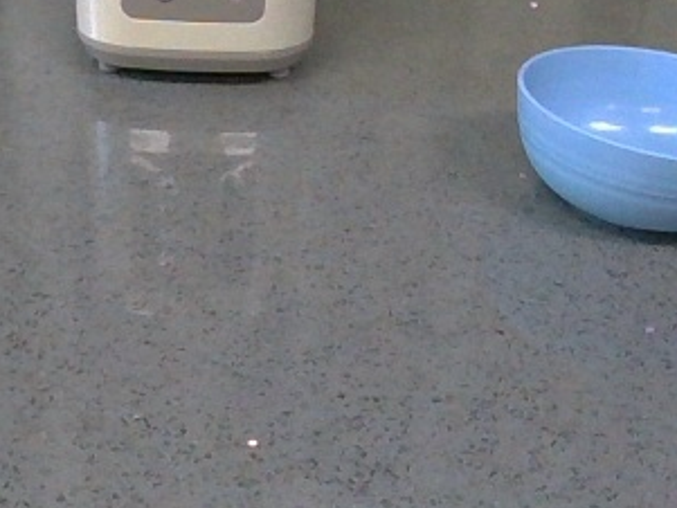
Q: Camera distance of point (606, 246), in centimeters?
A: 43 centimeters
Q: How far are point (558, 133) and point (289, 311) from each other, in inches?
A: 6 inches
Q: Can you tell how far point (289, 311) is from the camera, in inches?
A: 14 inches
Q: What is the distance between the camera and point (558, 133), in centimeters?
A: 41 centimeters
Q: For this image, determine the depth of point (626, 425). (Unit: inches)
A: 13 inches
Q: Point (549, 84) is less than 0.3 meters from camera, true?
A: Nope
